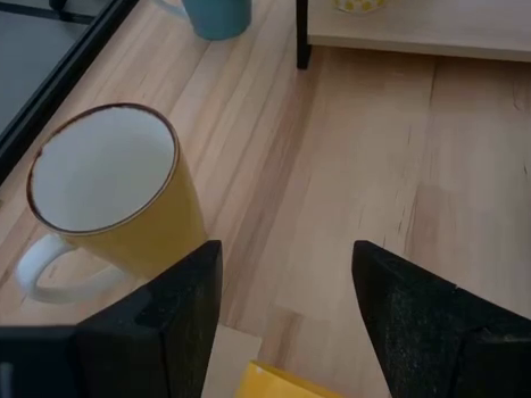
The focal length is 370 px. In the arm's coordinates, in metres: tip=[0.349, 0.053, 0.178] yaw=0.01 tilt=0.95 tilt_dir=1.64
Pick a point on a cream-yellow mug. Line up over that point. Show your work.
Cream-yellow mug: at (105, 193)
Going straight down, the gripper lands at: (297, 369)
Error right in the picture ≈ -0.105 m
Error up in the picture ≈ 0.075 m
Picture right, in the arm's axes = (cos(yaw), sin(yaw)) = (cos(0.01), sin(0.01)) = (1.000, 0.010)
Picture up, in the arm's axes = (-sin(yaw), cos(yaw)) = (-0.010, 1.000)
Move = error right * picture right + error up * picture up = -0.105 * (1.000, 0.010) + 0.075 * (-0.010, 1.000) = (-0.106, 0.074) m
Target = tip + move = (0.349, 0.053) + (-0.106, 0.074) = (0.243, 0.127) m
Length of the move = sqrt((-0.106)^2 + 0.074^2) = 0.129 m
Lined up to begin with (within 0.02 m)? 0.129 >= 0.02, so no
